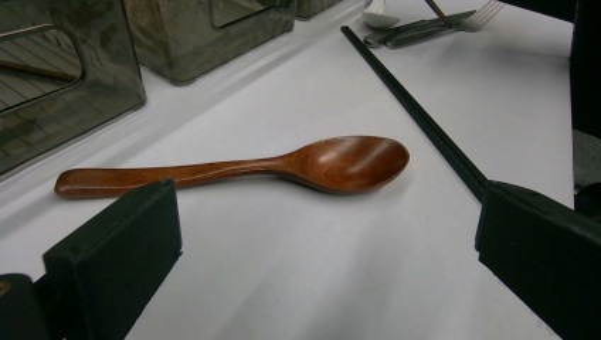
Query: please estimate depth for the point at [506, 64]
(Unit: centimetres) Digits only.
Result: 32.1
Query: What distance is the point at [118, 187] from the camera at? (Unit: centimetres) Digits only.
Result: 15.2
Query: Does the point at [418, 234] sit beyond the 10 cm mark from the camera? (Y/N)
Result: Y.
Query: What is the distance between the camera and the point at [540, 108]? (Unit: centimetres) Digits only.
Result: 27.1
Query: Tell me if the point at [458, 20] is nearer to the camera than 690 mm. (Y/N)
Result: Y.
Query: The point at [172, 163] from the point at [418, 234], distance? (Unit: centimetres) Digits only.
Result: 14.3
